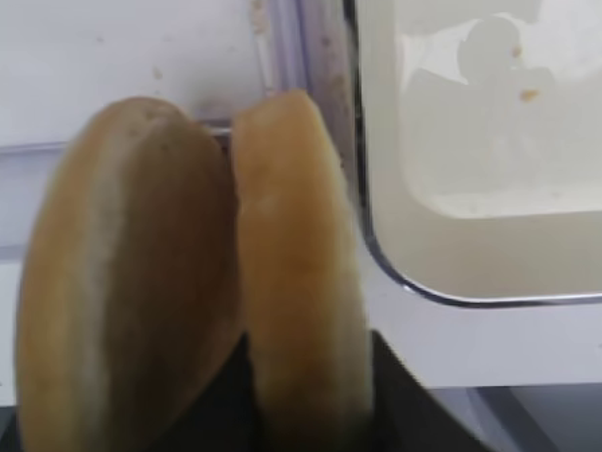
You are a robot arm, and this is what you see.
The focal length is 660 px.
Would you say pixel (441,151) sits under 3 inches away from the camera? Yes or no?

No.

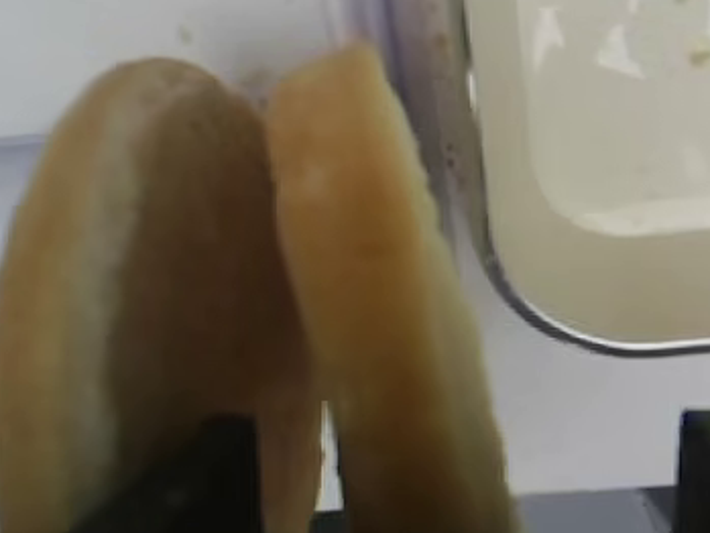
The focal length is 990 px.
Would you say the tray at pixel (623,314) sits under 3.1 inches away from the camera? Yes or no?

No.

